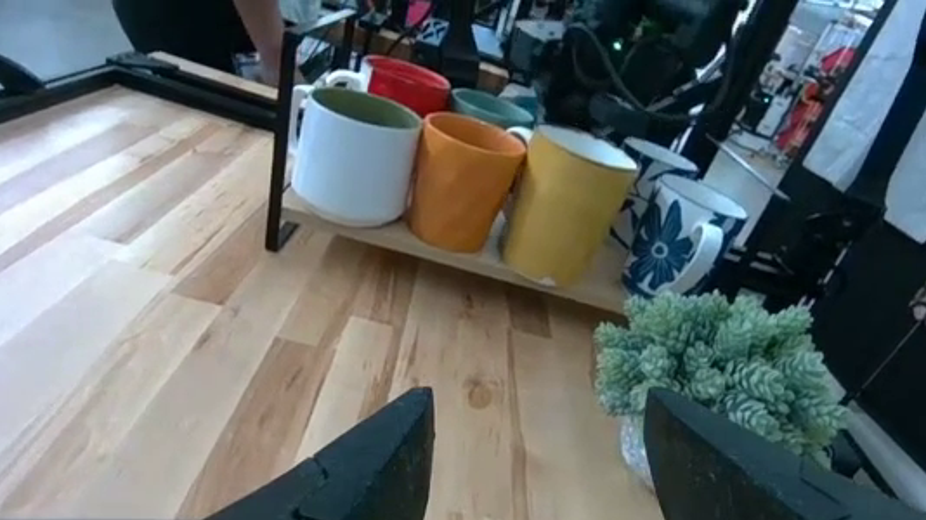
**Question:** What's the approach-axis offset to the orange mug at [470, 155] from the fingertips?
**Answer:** 363 millimetres

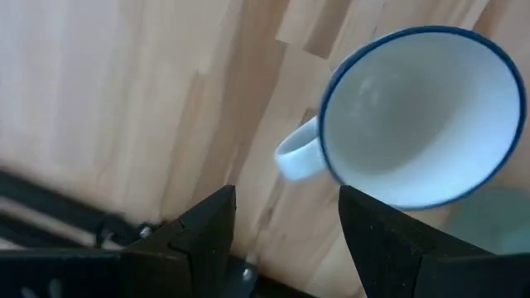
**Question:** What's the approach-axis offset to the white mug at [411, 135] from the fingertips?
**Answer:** 29 millimetres

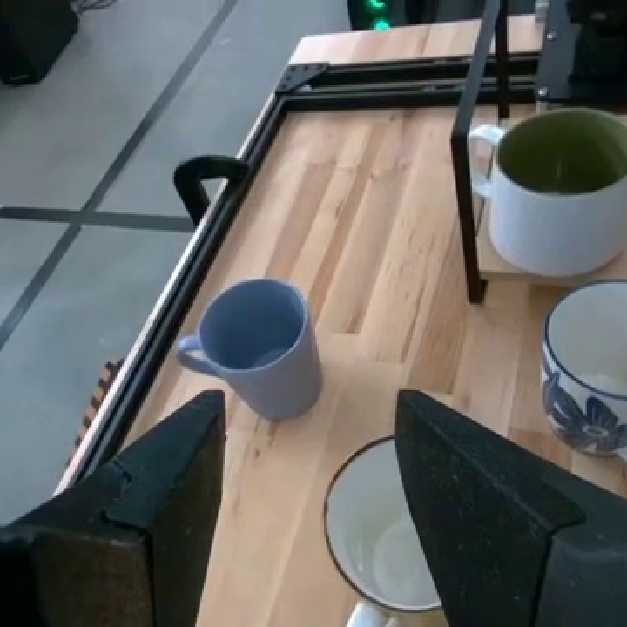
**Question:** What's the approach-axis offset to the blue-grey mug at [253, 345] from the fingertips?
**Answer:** 347 millimetres

